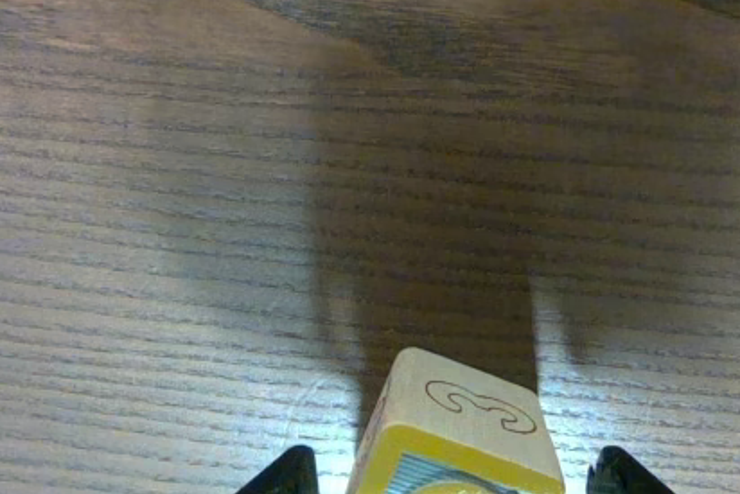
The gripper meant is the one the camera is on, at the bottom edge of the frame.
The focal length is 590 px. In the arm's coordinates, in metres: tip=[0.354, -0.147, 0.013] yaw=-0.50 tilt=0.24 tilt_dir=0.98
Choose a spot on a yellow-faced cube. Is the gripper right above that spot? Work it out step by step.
Yellow-faced cube: pixel (455, 491)
Where the gripper would land: (444, 482)
Offset right in the picture ≈ 0.001 m
Offset up in the picture ≈ 0.004 m
Picture right, in the arm's axes = (cos(yaw), sin(yaw)) = (cos(-0.50), sin(-0.50)) = (0.878, -0.479)
Picture up, in the arm's axes = (-sin(yaw), cos(yaw)) = (0.479, 0.878)
Move = offset right × picture right + offset up × picture up = 0.001 × (0.878, -0.479) + 0.004 × (0.479, 0.878) = (0.003, 0.003) m
New position = tip + move = (0.354, -0.147) + (0.003, 0.003) = (0.357, -0.144) m
Length of the move = √(0.003² + 0.003²) = 0.004 m
Lined up (within 0.02 m)? 0.004 < 0.02, so yes
